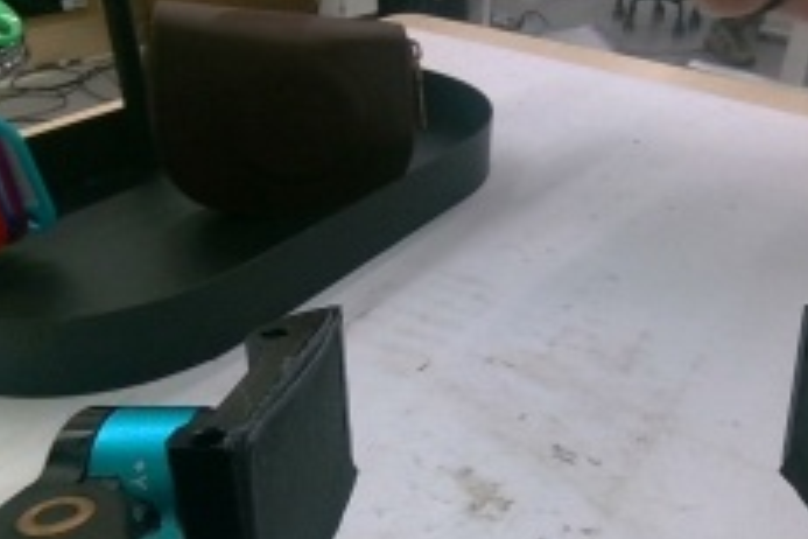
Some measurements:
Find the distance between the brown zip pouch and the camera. about 0.305 m
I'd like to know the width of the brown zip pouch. about 0.109 m
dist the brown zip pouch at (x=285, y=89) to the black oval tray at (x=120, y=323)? about 0.123 m
